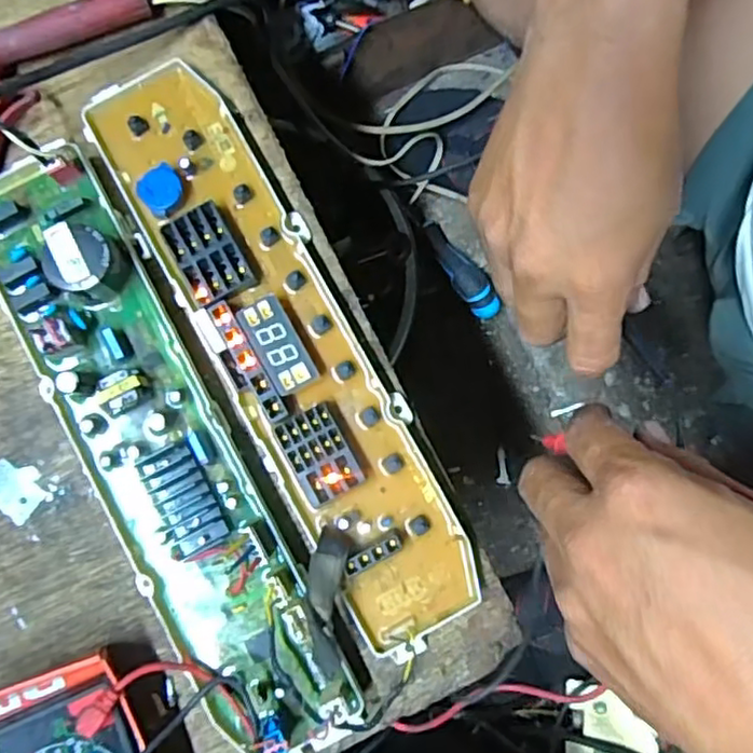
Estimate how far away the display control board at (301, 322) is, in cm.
37.6
